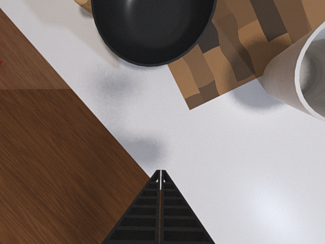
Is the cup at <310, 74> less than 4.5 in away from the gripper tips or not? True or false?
False

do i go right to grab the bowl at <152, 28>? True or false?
False

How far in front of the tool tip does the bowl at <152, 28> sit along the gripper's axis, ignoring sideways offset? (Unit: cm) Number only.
13

